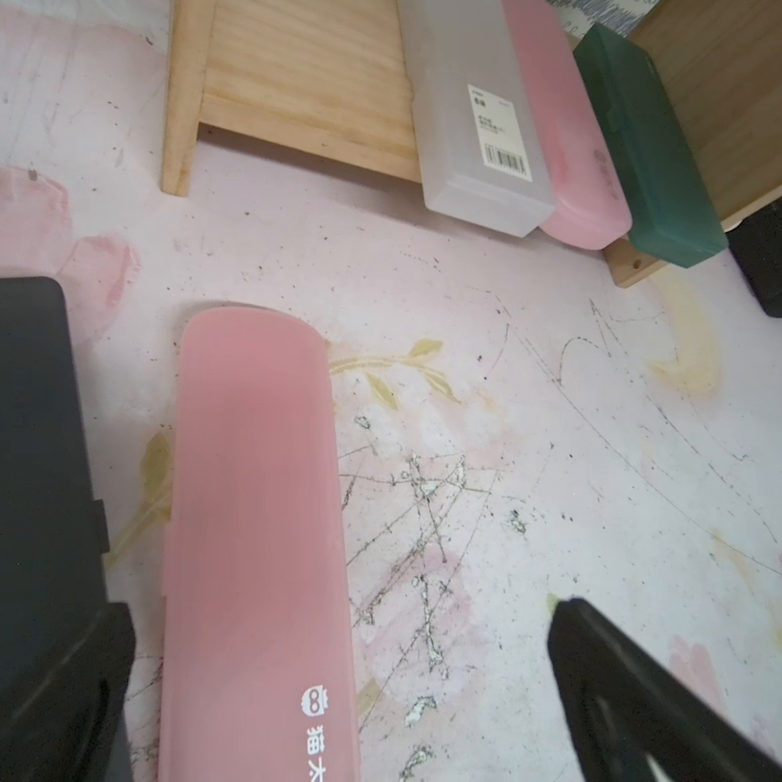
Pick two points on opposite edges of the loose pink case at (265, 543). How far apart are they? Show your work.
Physical size ~ 7.5 cm
Edge pixels: (164, 543), (344, 543)
Size in the image = 344 - 164 = 180 px
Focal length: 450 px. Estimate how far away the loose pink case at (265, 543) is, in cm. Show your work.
Depth = focal length * physical size / size in the image = 450 * 7.5 / 180 = 18.8 cm
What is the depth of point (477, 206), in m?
0.234
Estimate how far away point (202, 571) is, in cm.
17.5
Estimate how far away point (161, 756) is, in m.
0.151
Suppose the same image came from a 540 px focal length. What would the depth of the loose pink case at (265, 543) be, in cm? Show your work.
Depth = focal length * physical size / size in the image = 540 * 7.5 / 180 = 22.5 cm
